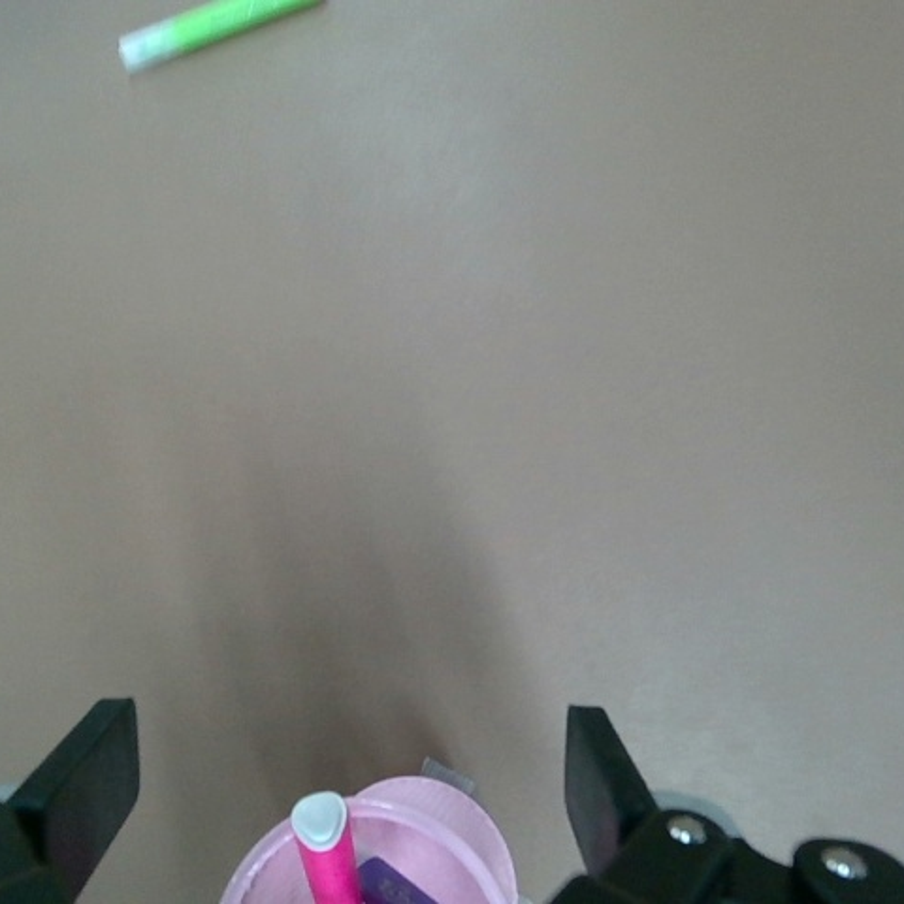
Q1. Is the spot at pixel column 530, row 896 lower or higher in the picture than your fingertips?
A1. The spot at pixel column 530, row 896 is lower in the picture.

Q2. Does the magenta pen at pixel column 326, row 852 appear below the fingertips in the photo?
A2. Yes.

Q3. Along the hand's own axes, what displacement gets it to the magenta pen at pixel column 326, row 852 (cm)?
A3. Move the gripper 1.1 centimetres to the left, 5.3 centimetres down and 2.9 centimetres forward.

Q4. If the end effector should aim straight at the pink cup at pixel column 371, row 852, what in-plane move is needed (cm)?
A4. Translate 0.1 centimetres to the right and 6.8 centimetres down.

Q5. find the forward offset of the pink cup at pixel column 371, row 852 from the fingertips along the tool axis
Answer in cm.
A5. 5.1 centimetres forward.

